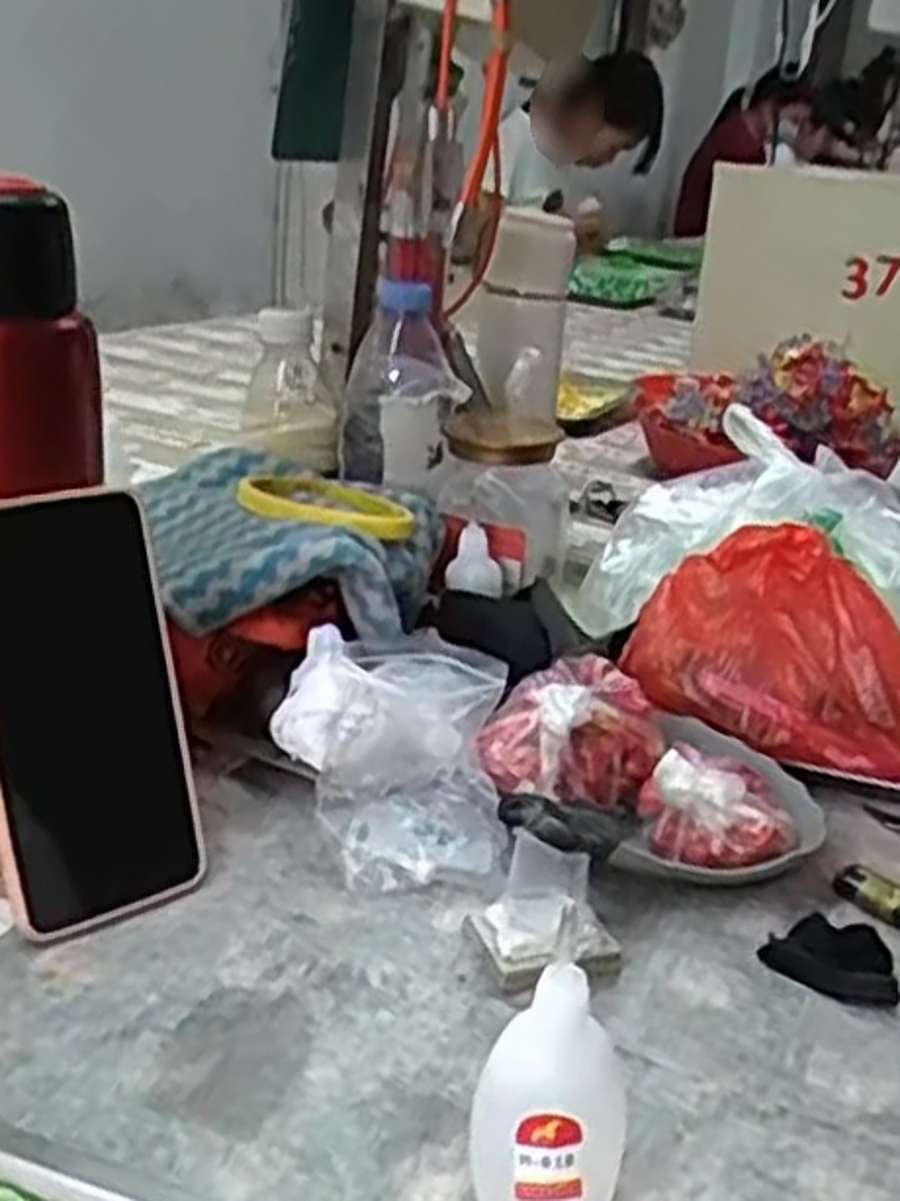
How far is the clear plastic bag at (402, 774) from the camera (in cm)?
57.0
